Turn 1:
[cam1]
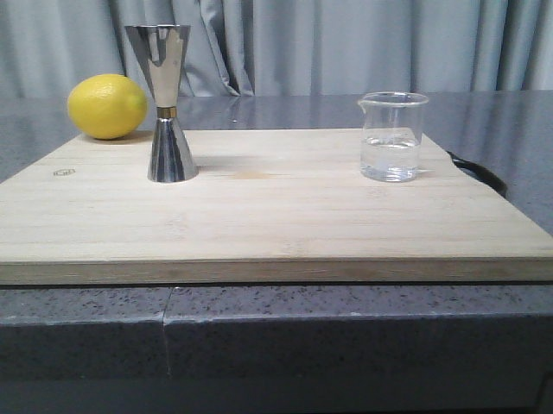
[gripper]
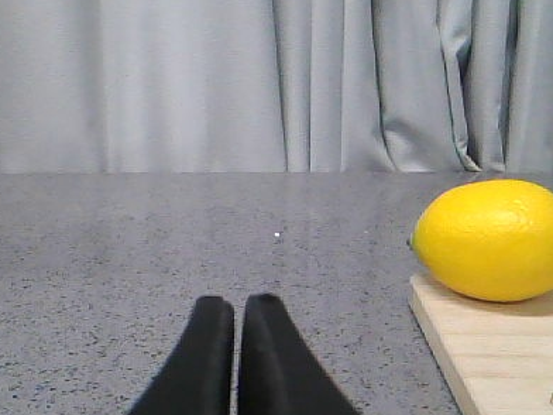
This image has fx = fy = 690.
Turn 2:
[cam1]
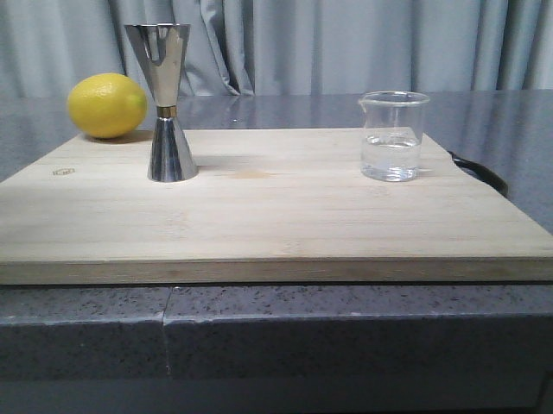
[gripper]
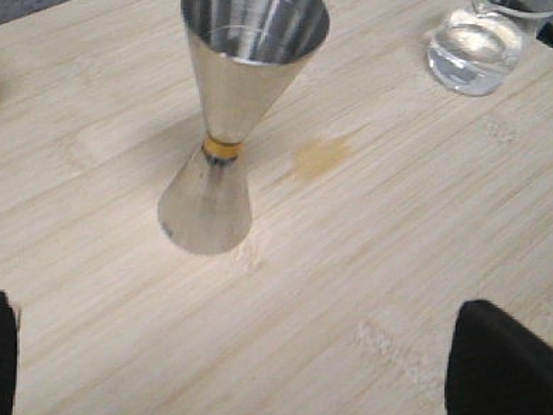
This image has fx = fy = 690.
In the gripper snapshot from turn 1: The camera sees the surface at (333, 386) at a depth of 0.085 meters.
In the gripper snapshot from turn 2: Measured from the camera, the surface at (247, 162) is 0.325 meters away.
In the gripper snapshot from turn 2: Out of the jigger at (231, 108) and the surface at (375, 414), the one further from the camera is the surface at (375, 414).
